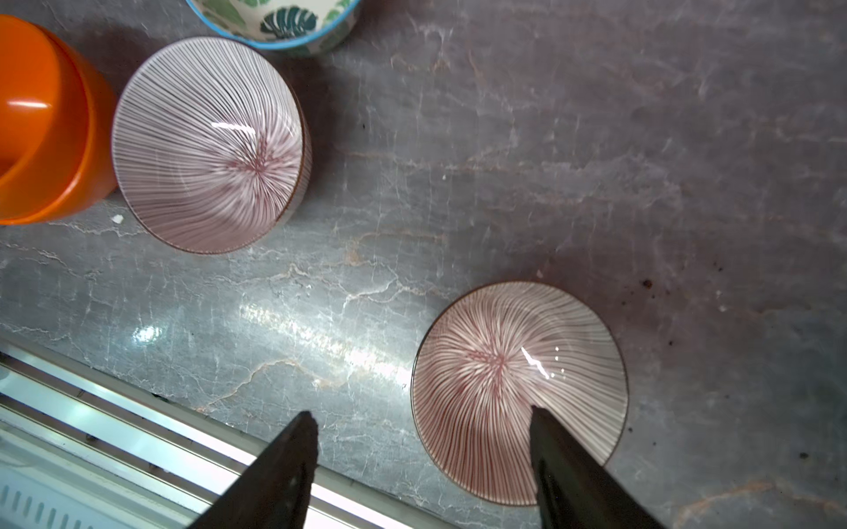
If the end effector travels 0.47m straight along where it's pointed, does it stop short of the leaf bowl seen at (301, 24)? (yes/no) no
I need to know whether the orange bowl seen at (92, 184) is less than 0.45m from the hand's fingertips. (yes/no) yes
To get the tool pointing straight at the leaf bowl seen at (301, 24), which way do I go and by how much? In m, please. left: 0.084, then up: 0.132
